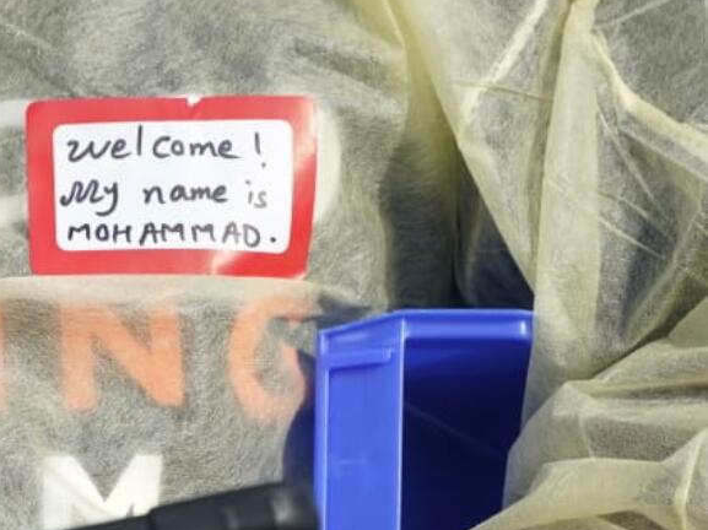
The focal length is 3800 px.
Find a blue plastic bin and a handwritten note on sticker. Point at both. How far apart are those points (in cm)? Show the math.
Blue plastic bin: at (406, 454), depth ≈ 167.0 cm
Handwritten note on sticker: at (171, 187), depth ≈ 160.6 cm
Difference in the image plane ≈ 15.5 cm
Depth difference = 167.0 - 160.6 = 6.4 cm
Total distance = √(difference in the image plane² + depth difference²) = √(15.5² + 6.4²) = 16.8 cm
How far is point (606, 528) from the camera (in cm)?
155.2
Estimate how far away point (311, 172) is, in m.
1.619
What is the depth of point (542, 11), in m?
1.610
